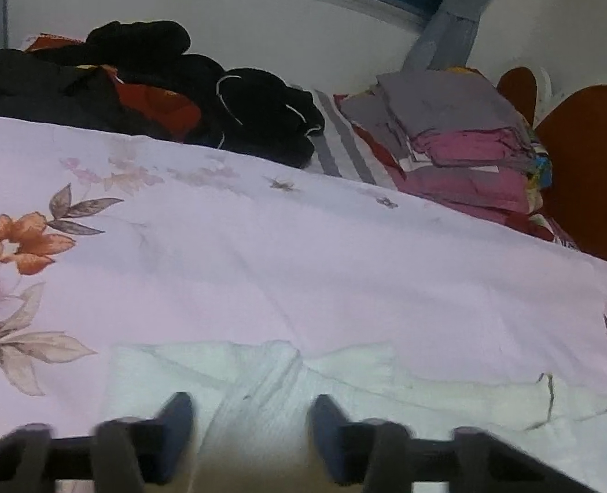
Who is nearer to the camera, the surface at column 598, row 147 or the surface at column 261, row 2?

That's the surface at column 598, row 147.

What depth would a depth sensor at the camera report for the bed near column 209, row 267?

It's about 25.1 centimetres away.

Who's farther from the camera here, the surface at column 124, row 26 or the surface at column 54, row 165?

Farther: the surface at column 124, row 26

